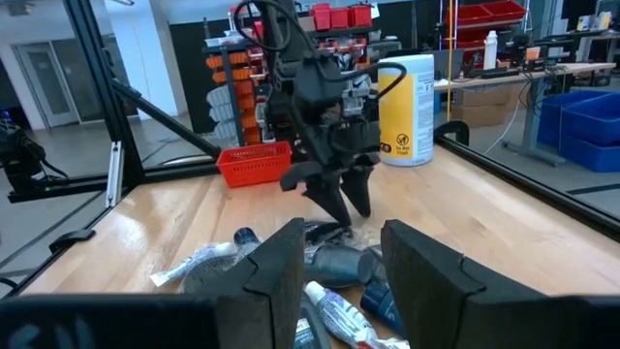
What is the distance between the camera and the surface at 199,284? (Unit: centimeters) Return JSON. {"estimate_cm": 35.5}
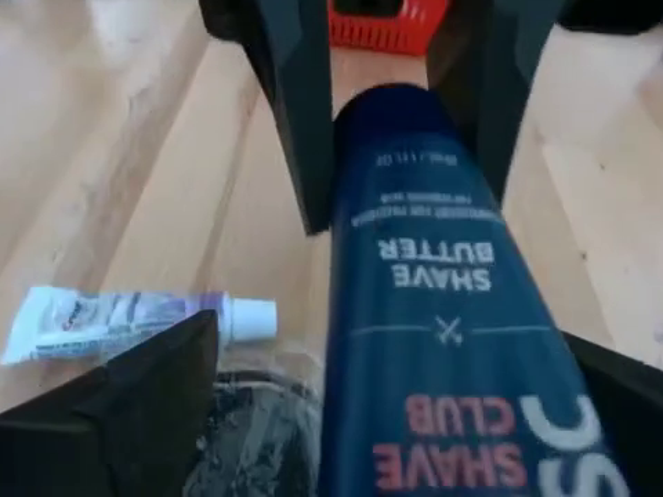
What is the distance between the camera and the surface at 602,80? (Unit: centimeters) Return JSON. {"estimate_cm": 36.6}
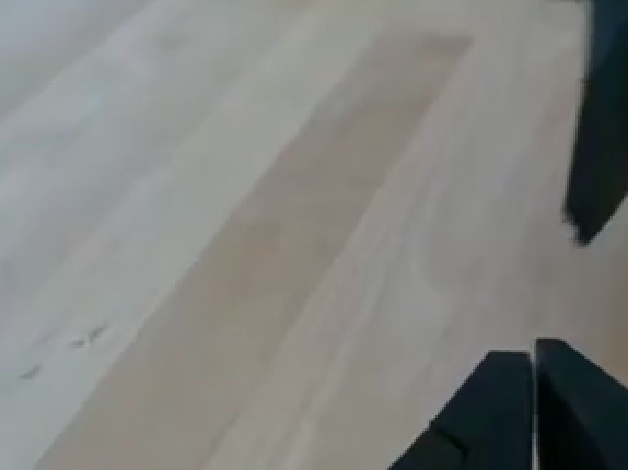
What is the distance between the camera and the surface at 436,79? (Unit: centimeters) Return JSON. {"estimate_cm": 29.8}
